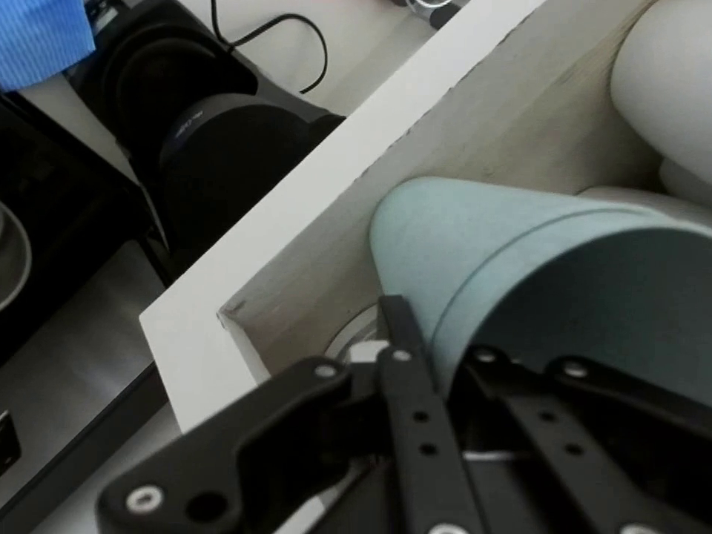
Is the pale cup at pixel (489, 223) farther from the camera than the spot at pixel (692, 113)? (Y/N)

N

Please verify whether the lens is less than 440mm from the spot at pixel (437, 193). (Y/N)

Y

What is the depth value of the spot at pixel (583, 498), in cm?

About 7.8cm

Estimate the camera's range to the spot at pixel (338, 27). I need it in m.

About 0.754m

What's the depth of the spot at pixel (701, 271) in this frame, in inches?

About 5.9in

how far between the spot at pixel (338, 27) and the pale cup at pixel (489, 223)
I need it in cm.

About 68.4cm

